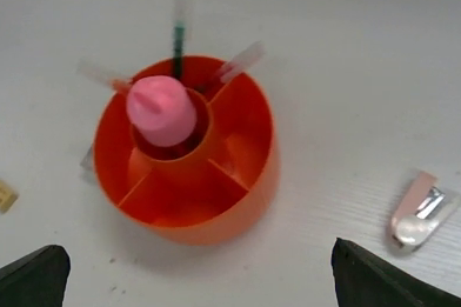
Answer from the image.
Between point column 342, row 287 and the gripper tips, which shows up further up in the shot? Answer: the gripper tips
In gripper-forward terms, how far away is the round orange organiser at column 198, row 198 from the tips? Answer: 7.0 inches
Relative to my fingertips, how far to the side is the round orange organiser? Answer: 0.3 inches left
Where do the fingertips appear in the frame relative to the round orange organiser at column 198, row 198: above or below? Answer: below
